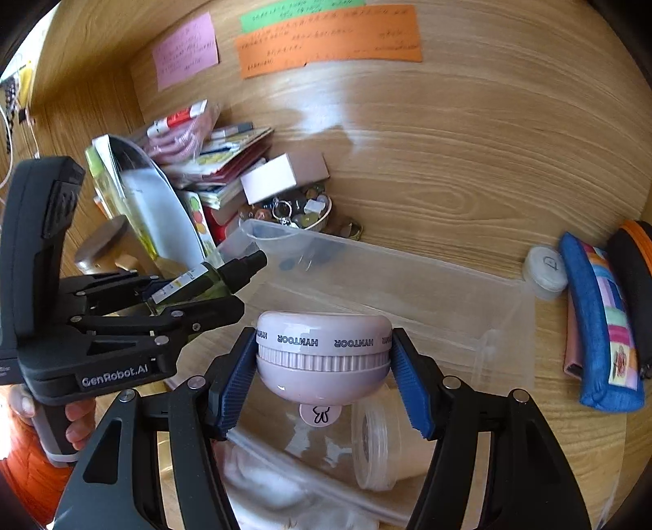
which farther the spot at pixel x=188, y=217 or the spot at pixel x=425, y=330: spot at pixel x=188, y=217
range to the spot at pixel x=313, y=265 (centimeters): 24.1
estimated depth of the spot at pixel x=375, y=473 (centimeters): 8.8
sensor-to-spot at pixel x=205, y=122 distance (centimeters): 23.3
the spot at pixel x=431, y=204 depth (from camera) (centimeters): 26.3
